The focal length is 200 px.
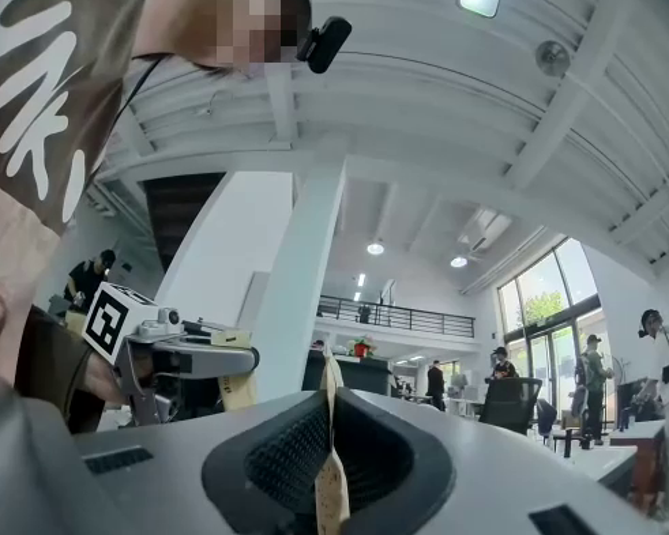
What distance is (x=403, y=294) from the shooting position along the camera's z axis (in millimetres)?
7118

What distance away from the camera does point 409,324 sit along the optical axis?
6.703 metres

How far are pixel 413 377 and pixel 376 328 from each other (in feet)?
7.711

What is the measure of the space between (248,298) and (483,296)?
26.015ft

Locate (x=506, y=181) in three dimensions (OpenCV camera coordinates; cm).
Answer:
(147.9, -77.7, 143.8)

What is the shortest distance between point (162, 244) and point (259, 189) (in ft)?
5.312

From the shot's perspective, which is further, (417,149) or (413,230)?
(413,230)

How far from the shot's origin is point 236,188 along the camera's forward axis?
70.68 inches

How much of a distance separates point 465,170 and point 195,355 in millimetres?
1943

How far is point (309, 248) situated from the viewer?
98.8cm

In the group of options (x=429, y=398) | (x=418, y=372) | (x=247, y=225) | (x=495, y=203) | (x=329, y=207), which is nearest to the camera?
(x=329, y=207)

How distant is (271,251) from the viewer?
2.935m

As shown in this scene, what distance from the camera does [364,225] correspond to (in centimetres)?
736.9

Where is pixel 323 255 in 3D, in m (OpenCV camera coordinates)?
(-0.054, -0.062, 1.022)

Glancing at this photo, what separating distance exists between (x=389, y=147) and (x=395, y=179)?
0.255 m

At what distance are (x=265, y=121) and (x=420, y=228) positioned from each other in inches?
249.67

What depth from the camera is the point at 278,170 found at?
5.491 feet

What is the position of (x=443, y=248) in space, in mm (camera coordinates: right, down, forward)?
(4030, -759, 7152)

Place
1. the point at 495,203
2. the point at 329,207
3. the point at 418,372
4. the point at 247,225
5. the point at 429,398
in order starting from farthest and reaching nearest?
the point at 418,372 > the point at 429,398 > the point at 247,225 > the point at 495,203 > the point at 329,207

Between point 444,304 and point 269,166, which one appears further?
point 444,304

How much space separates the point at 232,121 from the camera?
4.912 feet

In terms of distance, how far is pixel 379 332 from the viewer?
21.717 ft

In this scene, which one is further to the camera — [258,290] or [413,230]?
[413,230]
